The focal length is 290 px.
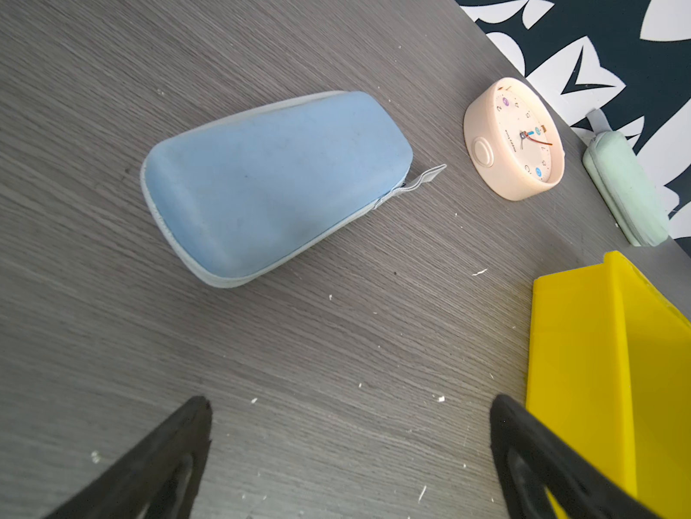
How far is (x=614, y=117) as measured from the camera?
18.38 inches

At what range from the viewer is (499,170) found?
296 millimetres

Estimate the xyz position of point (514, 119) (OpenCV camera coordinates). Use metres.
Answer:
(0.185, -0.144, 0.317)

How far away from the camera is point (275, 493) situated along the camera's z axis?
15.6 centimetres

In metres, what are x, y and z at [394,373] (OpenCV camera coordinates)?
(0.034, 0.075, 0.208)

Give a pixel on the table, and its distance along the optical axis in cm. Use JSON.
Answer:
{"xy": [56, 314], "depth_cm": 12.9}

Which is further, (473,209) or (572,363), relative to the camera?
(473,209)

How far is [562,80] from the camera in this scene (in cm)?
45.1

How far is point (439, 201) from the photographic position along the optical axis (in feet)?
0.896

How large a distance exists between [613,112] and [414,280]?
0.493 meters

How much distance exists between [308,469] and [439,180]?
0.242 m

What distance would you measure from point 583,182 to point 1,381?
62.2 cm

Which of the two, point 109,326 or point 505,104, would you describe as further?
point 505,104

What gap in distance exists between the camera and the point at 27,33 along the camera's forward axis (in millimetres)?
147

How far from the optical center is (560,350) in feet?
0.830

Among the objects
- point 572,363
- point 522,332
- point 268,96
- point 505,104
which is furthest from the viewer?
point 505,104

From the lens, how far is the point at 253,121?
0.518ft

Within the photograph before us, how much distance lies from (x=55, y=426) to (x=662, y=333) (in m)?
0.491
